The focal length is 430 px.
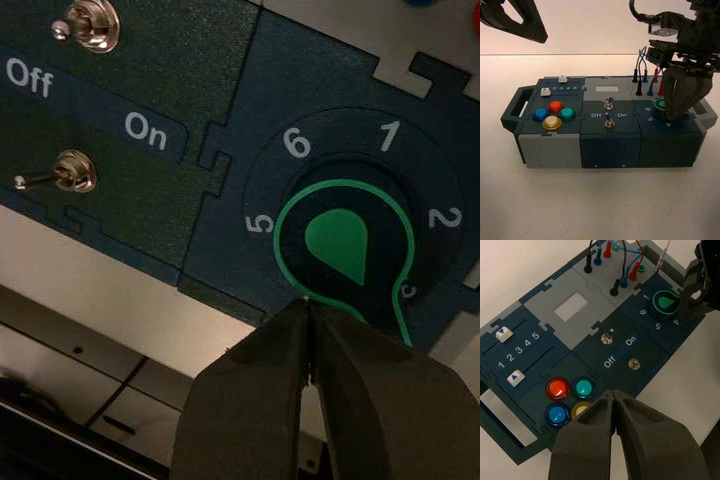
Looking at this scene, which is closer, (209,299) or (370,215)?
(370,215)

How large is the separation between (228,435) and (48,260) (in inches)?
11.22

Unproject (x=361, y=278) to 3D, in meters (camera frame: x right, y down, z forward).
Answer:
(0.036, 0.011, 0.124)

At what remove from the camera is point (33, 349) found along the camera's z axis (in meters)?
0.507

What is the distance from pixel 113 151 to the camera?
157 millimetres

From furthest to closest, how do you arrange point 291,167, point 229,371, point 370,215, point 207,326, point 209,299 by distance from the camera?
1. point 207,326
2. point 209,299
3. point 291,167
4. point 370,215
5. point 229,371

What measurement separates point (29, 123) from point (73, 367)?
1.311 ft

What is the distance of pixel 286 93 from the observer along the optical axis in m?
0.128

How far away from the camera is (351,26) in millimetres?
114

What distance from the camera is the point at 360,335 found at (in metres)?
0.098

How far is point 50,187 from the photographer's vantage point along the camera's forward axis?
17.5cm

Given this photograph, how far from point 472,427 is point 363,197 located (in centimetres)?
6.4

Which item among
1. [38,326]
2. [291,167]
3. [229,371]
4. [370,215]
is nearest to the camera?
[229,371]

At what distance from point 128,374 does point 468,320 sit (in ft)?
1.406

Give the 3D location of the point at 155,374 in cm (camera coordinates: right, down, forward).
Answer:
(-9.6, 15.7, 50.6)

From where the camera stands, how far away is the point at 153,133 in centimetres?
14.9

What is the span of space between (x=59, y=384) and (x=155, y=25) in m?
0.490

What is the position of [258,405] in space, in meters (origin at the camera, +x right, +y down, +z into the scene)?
(0.003, 0.029, 0.074)

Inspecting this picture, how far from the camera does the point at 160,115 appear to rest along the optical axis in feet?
0.476

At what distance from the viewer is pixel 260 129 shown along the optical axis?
136 mm

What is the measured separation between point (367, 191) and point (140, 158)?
0.083 metres

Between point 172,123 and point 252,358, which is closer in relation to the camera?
point 252,358

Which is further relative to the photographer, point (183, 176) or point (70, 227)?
point (70, 227)
